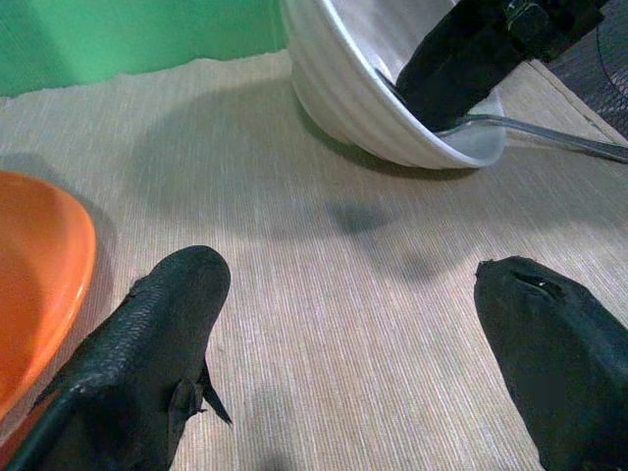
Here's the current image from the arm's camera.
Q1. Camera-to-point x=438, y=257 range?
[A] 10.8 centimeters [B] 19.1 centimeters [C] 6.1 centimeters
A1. [B] 19.1 centimeters

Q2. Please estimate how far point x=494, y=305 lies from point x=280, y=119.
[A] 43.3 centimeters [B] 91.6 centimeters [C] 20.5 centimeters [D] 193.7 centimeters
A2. [C] 20.5 centimeters

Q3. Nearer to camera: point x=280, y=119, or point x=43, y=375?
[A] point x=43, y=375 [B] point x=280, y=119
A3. [A] point x=43, y=375

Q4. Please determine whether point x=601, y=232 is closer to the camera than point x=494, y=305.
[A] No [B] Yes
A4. [A] No

